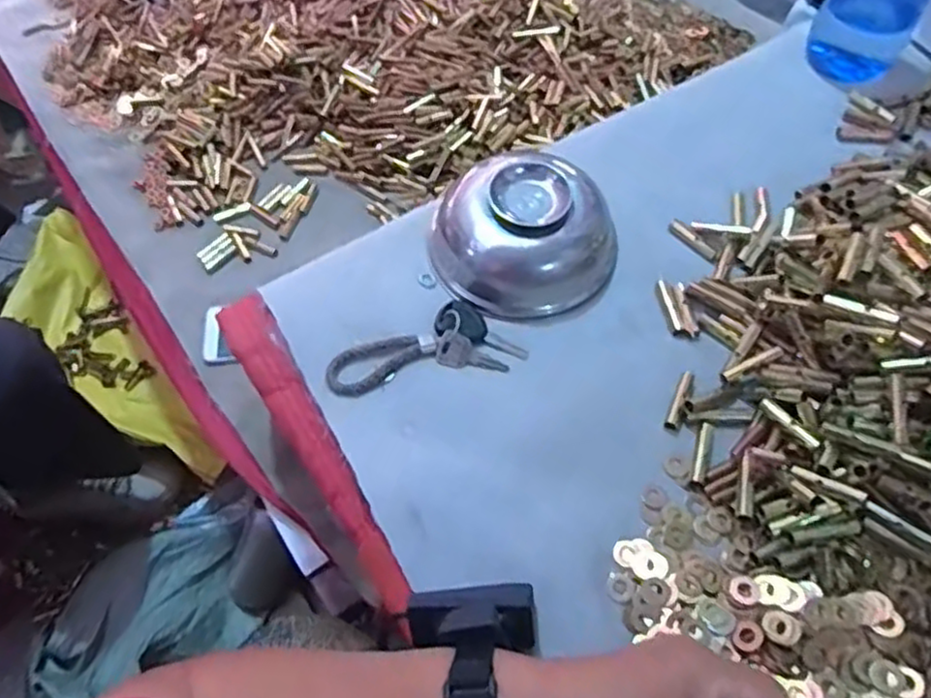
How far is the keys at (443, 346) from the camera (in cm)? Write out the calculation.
Endpoints: (325, 382), (522, 350)
True size ≈ 14.3 cm
Size in the image = √((522 - 325)² + (382 - 350)²) = 200 px
Focal length ≈ 720 px
Depth = focal length × true size / size in the image = 720 × 14.3 / 200 = 51.5 cm
